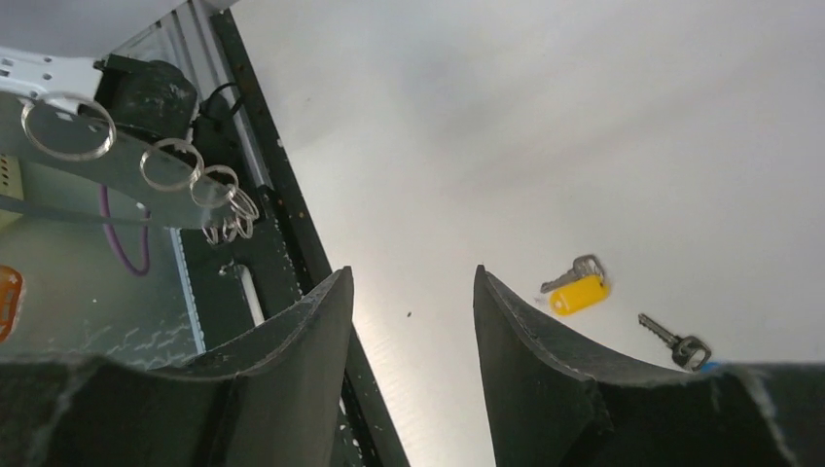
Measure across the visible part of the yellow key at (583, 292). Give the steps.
Physical size ≈ 4.8 cm
Edges: (551, 306), (605, 283)
Apparent size = √((605 - 551)² + (306 - 283)²) = 59 px
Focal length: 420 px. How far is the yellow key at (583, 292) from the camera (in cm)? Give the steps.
Distance = focal length × physical size / apparent size = 420 × 4.8 / 59 = 34.2 cm
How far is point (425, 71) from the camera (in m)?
0.462
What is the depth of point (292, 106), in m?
0.501
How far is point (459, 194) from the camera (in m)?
0.405
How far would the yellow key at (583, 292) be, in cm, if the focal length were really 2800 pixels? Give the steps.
Distance = focal length × physical size / apparent size = 2800 × 4.8 / 59 = 227.8 cm
